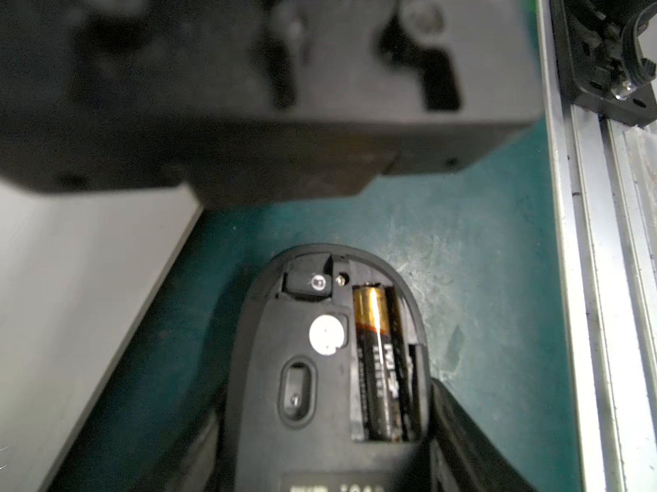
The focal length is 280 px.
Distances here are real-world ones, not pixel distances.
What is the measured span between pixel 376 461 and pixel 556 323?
120 millimetres

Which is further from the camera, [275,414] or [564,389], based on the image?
[564,389]

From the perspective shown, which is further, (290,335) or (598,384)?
(598,384)

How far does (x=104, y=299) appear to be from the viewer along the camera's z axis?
0.304 feet

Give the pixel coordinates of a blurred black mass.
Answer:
(198, 106)

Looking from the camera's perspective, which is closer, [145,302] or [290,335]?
[290,335]

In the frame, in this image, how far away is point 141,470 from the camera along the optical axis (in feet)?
0.284

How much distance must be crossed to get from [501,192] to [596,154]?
90mm

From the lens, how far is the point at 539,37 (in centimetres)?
20.8

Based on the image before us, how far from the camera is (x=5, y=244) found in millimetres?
92

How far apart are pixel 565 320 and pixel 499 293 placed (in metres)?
0.037

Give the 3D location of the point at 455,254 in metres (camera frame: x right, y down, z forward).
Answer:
(0.061, 0.004, 0.132)

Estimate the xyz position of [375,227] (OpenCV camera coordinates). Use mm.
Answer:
(22, -8, 128)

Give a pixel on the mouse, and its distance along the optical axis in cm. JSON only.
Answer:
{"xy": [325, 392], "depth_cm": 7.0}

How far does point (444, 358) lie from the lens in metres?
0.116

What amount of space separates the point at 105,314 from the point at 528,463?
6.48 inches

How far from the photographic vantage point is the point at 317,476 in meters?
0.064

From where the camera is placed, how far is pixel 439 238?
0.437ft

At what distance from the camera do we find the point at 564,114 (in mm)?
185
